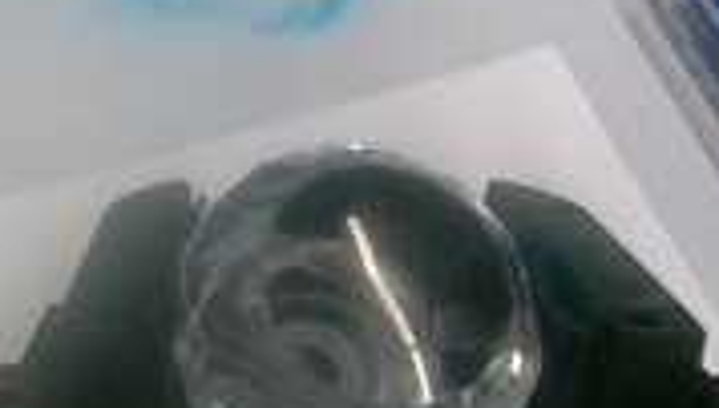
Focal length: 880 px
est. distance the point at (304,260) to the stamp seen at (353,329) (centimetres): 0.8
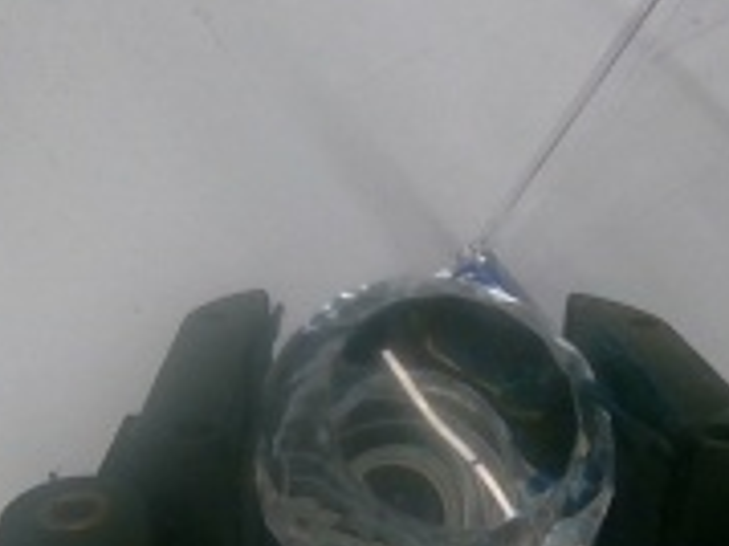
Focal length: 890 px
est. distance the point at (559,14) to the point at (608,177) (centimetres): 4.6
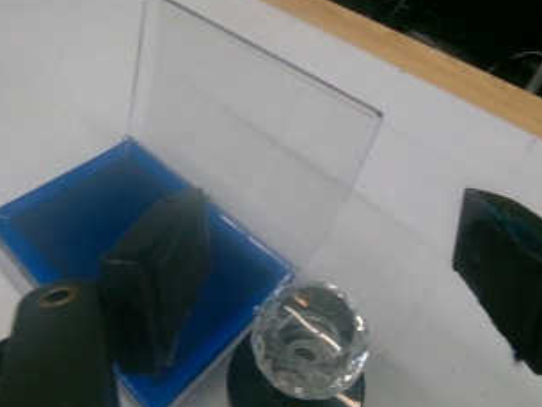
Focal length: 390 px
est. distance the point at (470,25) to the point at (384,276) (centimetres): 179.8
